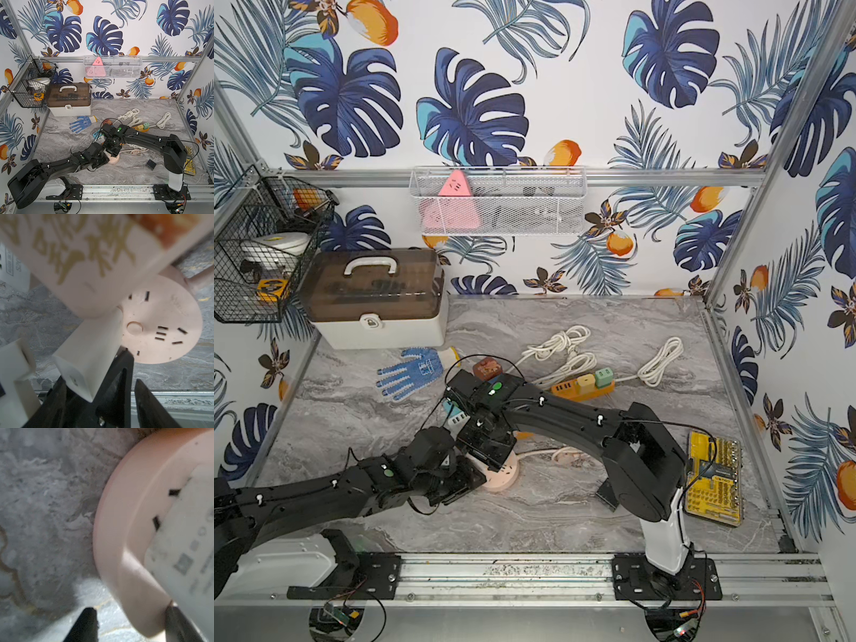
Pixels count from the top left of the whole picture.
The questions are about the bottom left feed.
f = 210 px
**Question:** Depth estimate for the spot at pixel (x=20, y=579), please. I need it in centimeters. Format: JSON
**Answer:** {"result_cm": 8.8}

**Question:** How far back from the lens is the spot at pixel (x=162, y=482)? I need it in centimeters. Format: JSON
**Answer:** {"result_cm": 7.2}

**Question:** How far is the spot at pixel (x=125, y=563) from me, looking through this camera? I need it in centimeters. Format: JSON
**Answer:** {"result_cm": 7.8}

